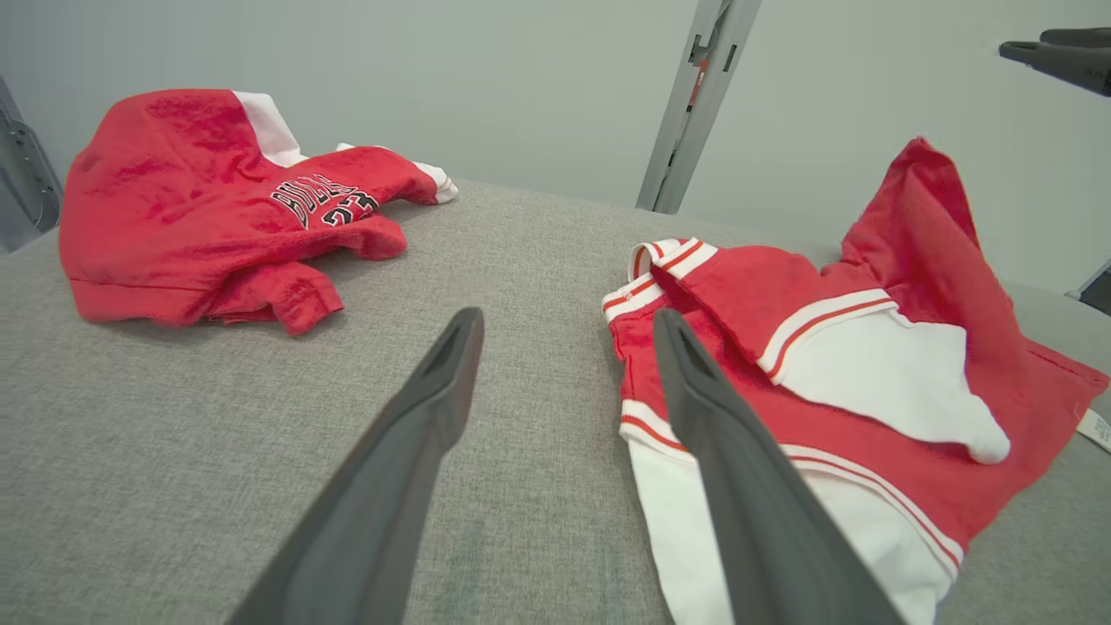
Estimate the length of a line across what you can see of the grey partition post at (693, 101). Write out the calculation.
True size ≈ 7.6 cm
Edge pixels: (671, 94), (718, 110)
Size in the image = sqrt((718 - 671)^2 + (110 - 94)^2) = 50 px
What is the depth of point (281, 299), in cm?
19.3
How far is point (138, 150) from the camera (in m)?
0.24
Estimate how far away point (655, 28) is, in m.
0.56
